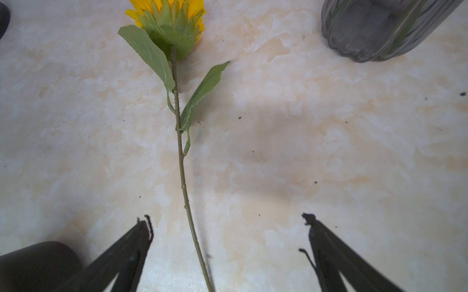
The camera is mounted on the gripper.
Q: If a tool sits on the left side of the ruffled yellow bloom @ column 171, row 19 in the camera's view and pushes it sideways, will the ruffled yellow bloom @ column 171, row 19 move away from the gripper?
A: no
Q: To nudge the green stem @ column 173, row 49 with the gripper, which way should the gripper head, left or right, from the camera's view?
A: left
